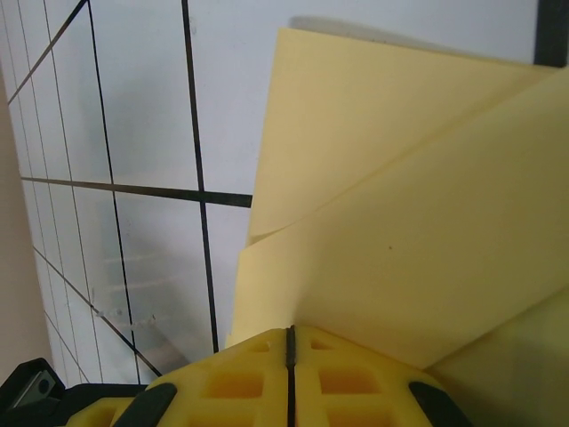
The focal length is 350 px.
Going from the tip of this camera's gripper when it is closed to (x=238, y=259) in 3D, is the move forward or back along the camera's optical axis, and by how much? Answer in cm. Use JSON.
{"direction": "forward", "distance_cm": 2.0}

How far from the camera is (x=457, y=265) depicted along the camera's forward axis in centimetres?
6.1

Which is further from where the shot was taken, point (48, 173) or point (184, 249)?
point (48, 173)

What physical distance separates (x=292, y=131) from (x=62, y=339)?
1.611 feet

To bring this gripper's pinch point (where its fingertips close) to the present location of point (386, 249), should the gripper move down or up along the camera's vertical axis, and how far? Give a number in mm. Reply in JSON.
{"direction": "up", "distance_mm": 28}

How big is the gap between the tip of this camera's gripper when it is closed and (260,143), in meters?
0.056

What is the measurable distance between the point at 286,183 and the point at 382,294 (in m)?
0.036

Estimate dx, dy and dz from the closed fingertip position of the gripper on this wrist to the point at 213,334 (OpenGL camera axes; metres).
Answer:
(-0.029, -0.011, -0.042)

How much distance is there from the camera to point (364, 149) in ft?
0.236

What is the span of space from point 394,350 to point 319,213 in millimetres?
34

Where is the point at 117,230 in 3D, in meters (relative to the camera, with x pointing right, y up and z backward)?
(-0.097, -0.008, -0.203)

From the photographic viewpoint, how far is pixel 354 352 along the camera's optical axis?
2.92 inches

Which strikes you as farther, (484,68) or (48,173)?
(48,173)

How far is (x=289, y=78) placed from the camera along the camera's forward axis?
0.084 m

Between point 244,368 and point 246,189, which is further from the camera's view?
point 246,189

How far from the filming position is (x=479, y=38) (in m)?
0.054

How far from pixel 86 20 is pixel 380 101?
0.193 m

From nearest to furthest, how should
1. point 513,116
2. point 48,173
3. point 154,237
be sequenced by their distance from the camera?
point 513,116
point 154,237
point 48,173

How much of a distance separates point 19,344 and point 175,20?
0.620 meters

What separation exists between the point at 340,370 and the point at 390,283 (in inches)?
0.79

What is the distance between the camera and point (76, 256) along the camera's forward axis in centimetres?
29.9

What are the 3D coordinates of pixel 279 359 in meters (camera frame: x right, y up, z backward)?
(-0.001, -0.029, -0.072)

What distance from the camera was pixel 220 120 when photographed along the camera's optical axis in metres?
0.109

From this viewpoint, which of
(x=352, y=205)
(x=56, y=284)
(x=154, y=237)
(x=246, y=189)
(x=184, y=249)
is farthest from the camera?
(x=56, y=284)

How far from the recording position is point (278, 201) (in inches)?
3.70

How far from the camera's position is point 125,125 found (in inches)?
6.67

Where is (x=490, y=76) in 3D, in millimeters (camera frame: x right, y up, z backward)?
(32, 22, -54)
